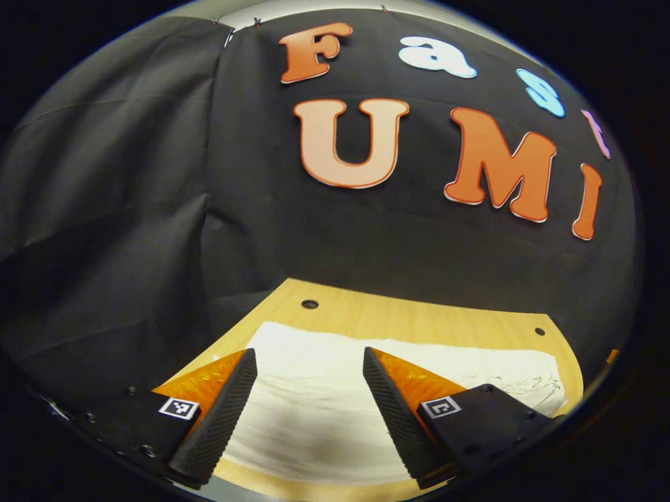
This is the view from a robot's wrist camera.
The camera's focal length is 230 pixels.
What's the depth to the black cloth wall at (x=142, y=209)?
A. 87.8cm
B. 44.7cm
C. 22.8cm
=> B.
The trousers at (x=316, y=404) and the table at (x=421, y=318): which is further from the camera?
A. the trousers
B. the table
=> B.
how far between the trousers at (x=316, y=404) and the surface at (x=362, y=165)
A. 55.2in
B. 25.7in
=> B.
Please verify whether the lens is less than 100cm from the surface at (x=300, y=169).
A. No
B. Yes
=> B.
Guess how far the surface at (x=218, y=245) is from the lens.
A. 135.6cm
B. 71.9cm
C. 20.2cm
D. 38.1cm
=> B.
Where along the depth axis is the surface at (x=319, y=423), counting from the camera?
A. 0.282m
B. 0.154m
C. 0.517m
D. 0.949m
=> A.
